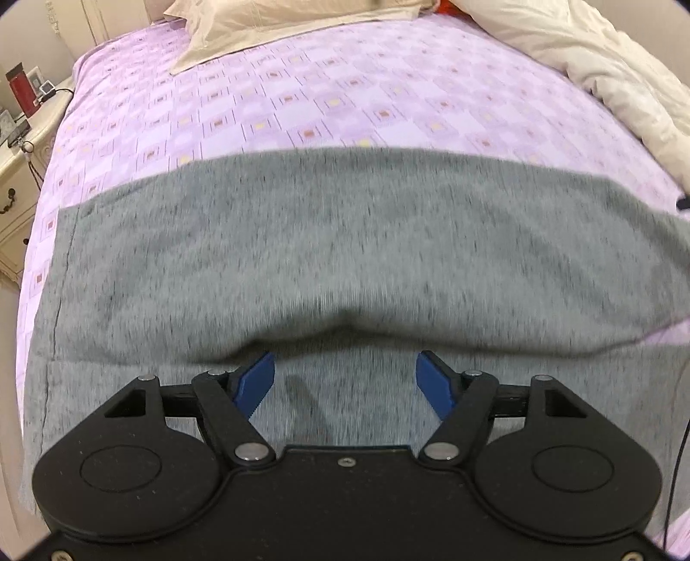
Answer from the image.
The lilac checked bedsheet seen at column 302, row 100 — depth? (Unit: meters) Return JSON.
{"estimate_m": 0.317}
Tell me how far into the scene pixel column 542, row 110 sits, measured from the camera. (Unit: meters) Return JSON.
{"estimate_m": 0.339}
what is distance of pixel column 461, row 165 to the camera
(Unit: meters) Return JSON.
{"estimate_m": 0.259}
